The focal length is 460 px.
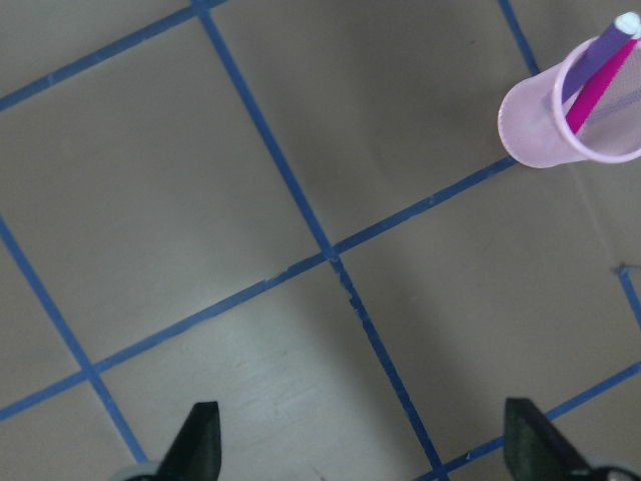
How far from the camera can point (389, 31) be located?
0.411 metres

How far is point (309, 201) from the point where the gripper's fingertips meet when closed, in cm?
27.6

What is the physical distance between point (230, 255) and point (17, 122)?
0.212 meters

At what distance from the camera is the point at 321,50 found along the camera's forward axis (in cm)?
40.8

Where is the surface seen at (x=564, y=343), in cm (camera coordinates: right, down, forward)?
(23.3, 9.7, 44.8)

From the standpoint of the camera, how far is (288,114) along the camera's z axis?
1.347 feet

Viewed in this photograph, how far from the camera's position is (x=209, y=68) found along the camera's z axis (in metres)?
0.402

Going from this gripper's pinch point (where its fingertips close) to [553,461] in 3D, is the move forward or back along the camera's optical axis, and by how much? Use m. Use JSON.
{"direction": "back", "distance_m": 0.047}

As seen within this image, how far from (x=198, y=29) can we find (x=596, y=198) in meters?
0.393

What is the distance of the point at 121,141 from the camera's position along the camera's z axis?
0.402 meters

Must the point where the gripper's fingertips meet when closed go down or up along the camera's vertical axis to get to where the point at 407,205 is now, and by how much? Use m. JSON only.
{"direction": "up", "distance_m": 0.091}

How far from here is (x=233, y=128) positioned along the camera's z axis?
0.408 meters

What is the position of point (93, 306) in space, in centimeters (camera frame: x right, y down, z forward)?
(-20.4, 5.7, 41.2)

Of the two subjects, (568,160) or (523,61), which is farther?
(523,61)

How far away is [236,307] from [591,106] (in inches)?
13.22

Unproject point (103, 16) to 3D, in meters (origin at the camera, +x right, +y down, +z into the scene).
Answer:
(-0.186, -0.191, 0.392)

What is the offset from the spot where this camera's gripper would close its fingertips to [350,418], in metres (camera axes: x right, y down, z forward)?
(0.013, 0.109, 0.279)

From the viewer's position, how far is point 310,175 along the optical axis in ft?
1.367

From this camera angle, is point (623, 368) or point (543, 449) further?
point (623, 368)

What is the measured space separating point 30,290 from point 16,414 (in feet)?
0.375

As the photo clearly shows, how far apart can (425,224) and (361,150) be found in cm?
9.0

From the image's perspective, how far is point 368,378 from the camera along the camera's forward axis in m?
0.437

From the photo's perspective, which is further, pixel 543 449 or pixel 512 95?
pixel 512 95

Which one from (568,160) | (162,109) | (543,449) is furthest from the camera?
(162,109)

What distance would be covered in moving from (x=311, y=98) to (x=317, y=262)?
146mm

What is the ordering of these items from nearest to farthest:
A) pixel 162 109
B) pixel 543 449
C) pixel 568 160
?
pixel 543 449, pixel 568 160, pixel 162 109

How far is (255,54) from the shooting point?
1.326 feet
